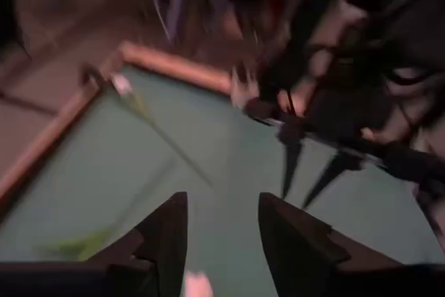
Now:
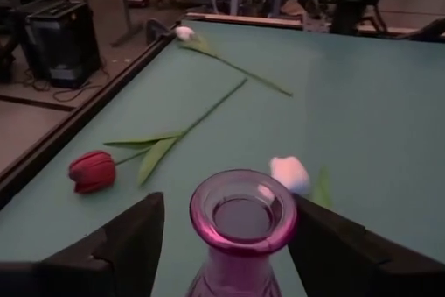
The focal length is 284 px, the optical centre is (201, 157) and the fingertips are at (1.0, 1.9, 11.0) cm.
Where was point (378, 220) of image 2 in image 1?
out of view
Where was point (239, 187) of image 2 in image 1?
out of view
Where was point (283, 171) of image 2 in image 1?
[194, 292]
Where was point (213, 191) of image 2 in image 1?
out of view
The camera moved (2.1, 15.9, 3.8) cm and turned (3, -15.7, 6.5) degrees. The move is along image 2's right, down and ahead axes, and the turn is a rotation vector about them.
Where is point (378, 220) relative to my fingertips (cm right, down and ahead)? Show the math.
Same point in image 1: out of view, so can't triangulate
Depth by eye ≈ 26.0 cm
Right of the camera ≈ 16.4 cm
Down from the camera ≈ 5.8 cm
From the fingertips = (right, down, depth) - fingertips = (16.4, 5.8, 26.0) - (1.0, 1.9, 11.0) = (15.4, 3.9, 15.0) cm
Would closing now pinch that exact spot? no
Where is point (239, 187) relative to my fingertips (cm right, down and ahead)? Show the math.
Same point in image 1: out of view, so can't triangulate
Depth by eye ≈ 9.8 cm
Right of the camera = (x - centre x) × depth / focal length = (239 - 201) × 9.8 / 284 = 1.3 cm
Down from the camera = (y - centre y) × depth / focal length = (187 - 157) × 9.8 / 284 = 1.0 cm
From the fingertips = (right, down, depth) - fingertips = (1.3, 1.0, 9.8) - (1.0, 1.9, 11.0) = (0.3, -0.9, -1.2) cm
Would closing now pinch that exact spot? maybe
